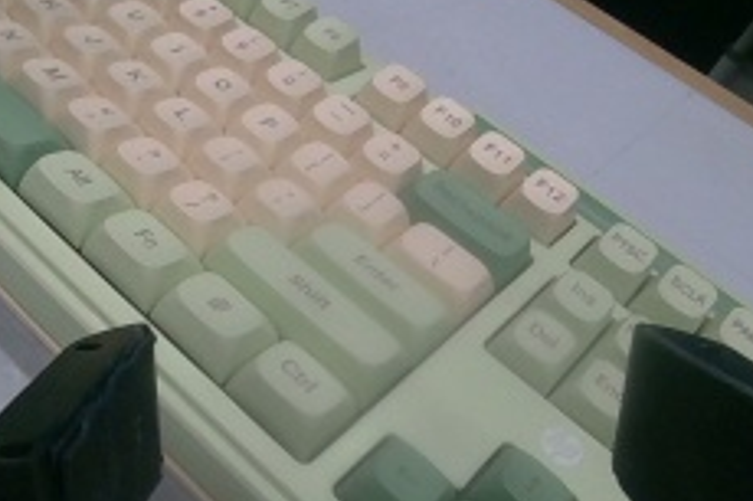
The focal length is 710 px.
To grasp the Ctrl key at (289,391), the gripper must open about 2.2 cm.
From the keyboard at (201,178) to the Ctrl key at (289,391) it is 6.9 cm.
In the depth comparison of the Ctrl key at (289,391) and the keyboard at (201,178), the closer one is the Ctrl key.
